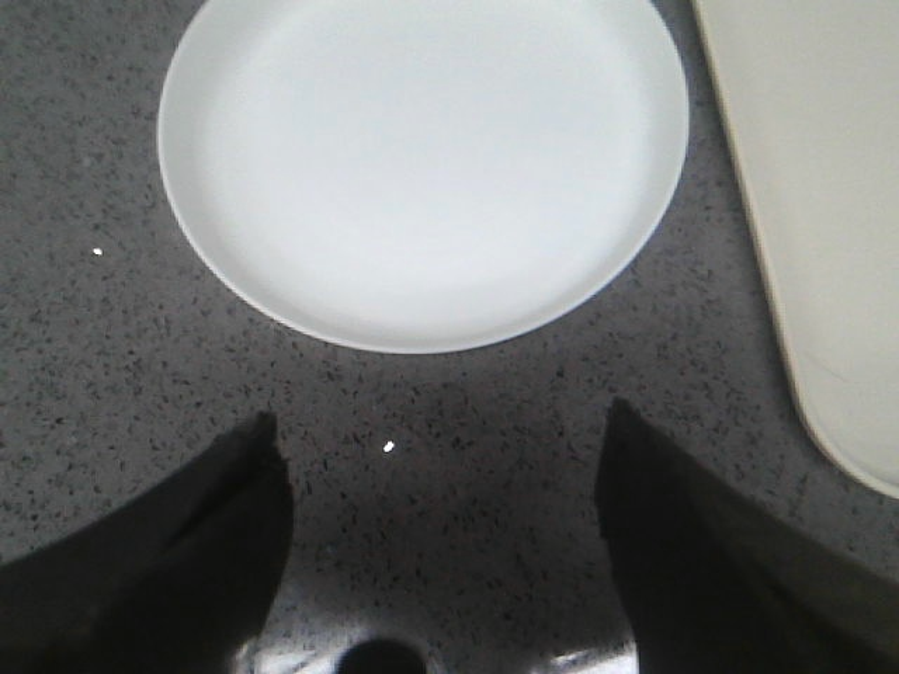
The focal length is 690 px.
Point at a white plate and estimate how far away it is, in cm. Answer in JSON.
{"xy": [423, 156], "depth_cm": 25.7}
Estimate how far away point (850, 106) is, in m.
0.250
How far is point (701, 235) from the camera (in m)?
0.242
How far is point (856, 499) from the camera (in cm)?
20.9
